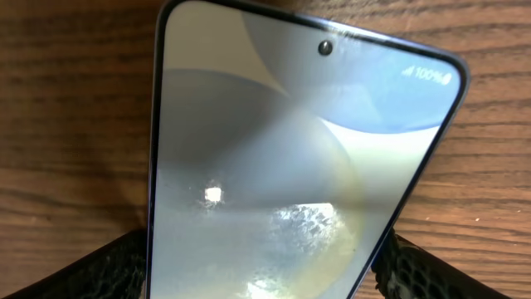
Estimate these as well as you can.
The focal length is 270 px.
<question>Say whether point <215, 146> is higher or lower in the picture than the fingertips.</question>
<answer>higher</answer>
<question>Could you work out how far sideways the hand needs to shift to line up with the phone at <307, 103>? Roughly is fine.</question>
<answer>right: 1 centimeter</answer>
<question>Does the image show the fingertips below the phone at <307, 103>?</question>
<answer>yes</answer>
